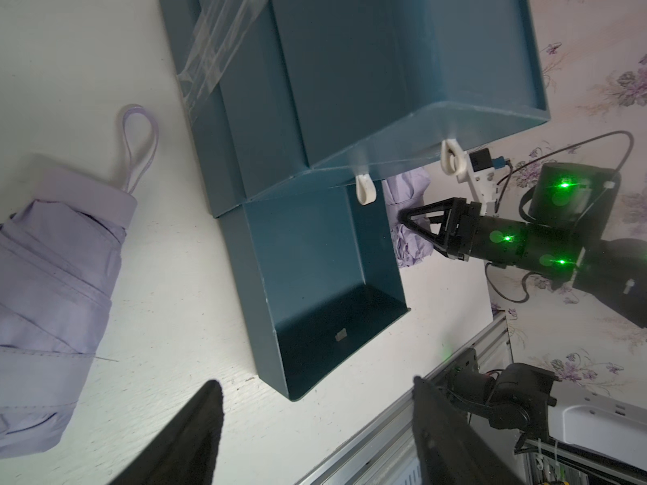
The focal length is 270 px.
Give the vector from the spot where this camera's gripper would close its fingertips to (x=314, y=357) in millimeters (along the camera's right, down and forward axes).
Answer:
(-10, 63, 189)

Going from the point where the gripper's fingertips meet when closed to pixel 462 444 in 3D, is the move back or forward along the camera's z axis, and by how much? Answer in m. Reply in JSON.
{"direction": "back", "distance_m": 0.030}

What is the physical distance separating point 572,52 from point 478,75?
740 millimetres

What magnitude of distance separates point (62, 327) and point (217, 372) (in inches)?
4.96

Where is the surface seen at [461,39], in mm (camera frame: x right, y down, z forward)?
(57, -79, 112)

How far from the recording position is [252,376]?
277mm

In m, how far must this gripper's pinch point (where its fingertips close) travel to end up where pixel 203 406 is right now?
0.039

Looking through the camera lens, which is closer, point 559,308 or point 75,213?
point 75,213

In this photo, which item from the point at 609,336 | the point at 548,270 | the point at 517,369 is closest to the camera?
the point at 548,270

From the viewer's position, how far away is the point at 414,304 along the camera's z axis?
474mm

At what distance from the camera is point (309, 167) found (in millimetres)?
147

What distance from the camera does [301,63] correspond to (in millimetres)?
133

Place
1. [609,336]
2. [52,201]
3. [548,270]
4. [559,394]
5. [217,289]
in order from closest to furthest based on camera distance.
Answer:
[52,201] < [217,289] < [548,270] < [559,394] < [609,336]

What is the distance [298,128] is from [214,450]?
0.444 feet

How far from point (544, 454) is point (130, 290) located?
52.4cm

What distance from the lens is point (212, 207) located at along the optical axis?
0.850 ft

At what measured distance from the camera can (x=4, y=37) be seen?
0.609 ft

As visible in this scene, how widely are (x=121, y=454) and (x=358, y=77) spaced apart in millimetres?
287

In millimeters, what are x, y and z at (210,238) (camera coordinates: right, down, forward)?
(-109, -4, 263)

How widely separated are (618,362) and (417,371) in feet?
1.689

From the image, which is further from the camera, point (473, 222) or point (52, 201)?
point (473, 222)

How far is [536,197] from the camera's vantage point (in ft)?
1.009

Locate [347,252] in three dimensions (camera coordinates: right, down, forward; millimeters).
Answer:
(33, 13, 374)

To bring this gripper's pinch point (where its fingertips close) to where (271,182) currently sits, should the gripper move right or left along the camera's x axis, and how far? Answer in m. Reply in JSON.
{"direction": "left", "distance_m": 0.033}

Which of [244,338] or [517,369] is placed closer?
[244,338]

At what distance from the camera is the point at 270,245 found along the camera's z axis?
301mm

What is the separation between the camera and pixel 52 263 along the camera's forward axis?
0.168m
